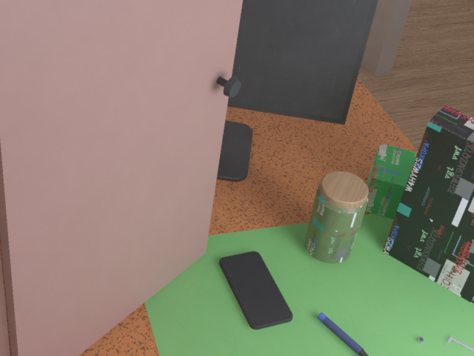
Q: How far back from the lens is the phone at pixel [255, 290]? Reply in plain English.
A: Maybe 127 cm.
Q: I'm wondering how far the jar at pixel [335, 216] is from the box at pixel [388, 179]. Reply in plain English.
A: About 18 cm apart.
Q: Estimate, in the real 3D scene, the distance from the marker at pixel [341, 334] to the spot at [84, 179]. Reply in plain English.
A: ~50 cm
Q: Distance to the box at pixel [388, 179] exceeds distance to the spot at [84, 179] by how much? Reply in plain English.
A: About 47 cm.
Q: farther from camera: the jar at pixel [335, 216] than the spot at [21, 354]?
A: yes
